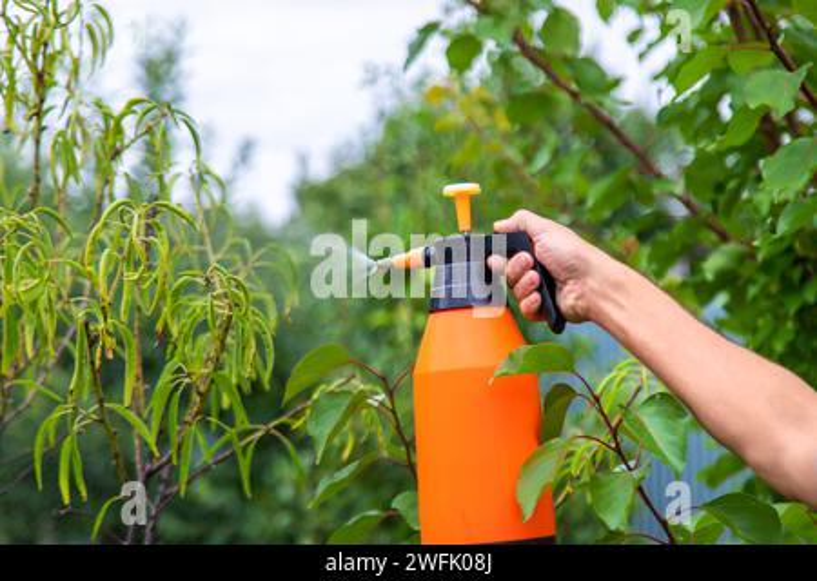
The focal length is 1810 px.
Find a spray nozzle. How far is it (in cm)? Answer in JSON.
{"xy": [407, 260], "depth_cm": 156.6}
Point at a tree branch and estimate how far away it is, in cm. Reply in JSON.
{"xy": [618, 135], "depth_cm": 213.2}
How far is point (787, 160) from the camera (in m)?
1.639
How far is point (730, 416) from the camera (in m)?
1.412
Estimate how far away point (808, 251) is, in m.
1.924
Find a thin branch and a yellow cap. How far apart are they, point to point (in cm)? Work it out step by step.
Thin branch: at (627, 460), depth ≈ 160.6 cm
Yellow cap: at (462, 202), depth ≈ 154.8 cm
Offset across the image ≈ 27.0 cm
Depth offset = 160.6 - 154.8 = 5.8 cm
Straight-line distance = √(offset across the image² + depth offset²) = √(27.0² + 5.8²) = 27.6 cm
